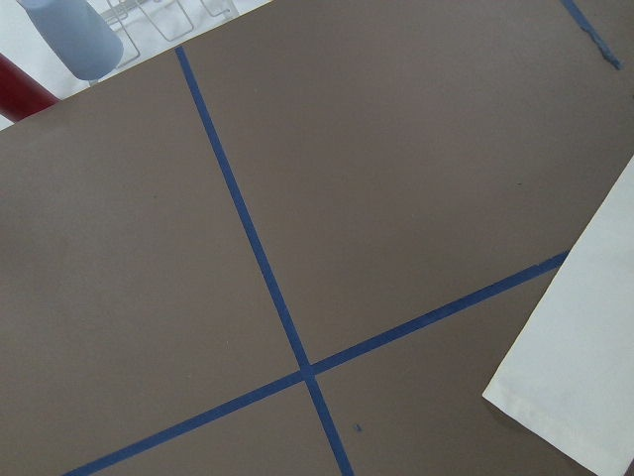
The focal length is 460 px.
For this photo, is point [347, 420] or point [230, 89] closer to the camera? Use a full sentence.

Comparing how far point [347, 420] and point [230, 89] are from the camera, the nearer is point [347, 420].

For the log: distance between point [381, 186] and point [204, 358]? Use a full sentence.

The vector from point [381, 186] to point [204, 358] has a length of 242 mm.

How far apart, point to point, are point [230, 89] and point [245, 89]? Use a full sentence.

From point [230, 89] to point [245, 89] it is 17 mm.

